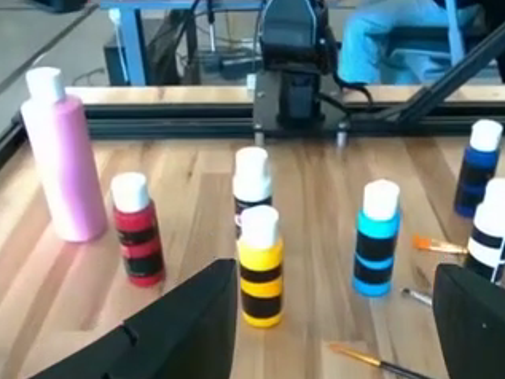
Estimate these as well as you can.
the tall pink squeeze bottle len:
165 mm
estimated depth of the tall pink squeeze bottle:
429 mm
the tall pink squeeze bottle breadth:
47 mm
